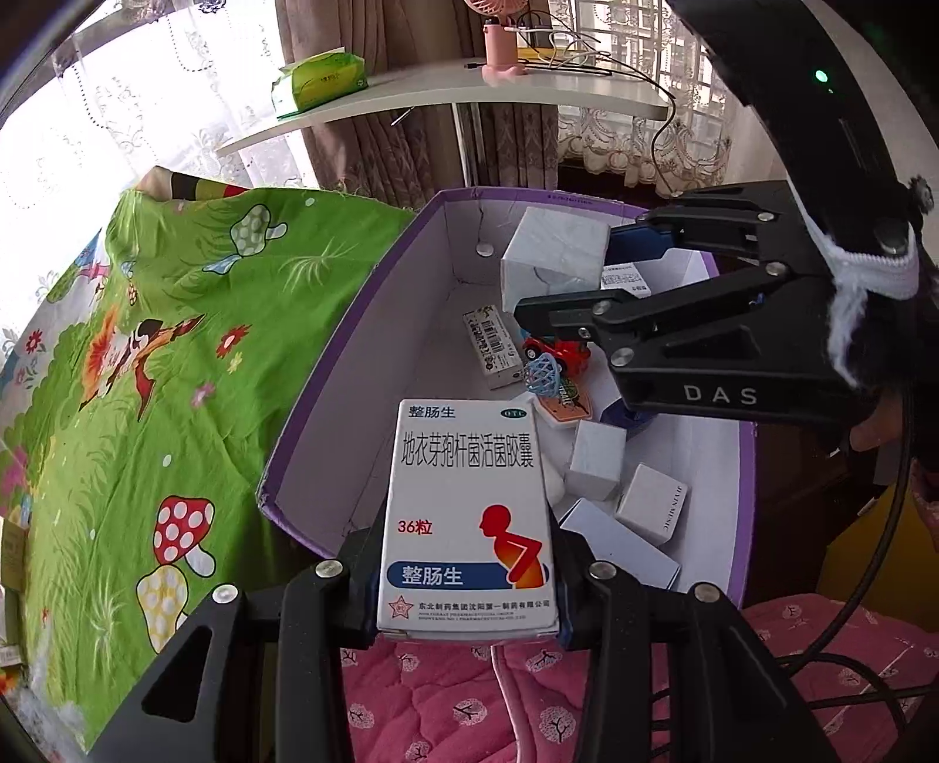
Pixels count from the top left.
From the image, the width of the pinched plastic-wrapped white box located at (468, 568) is estimated at 3.9 centimeters.
As the crow flies, the plain white carton located at (556, 253) to the cartoon-print cloth located at (432, 703) is 22.9 centimeters.
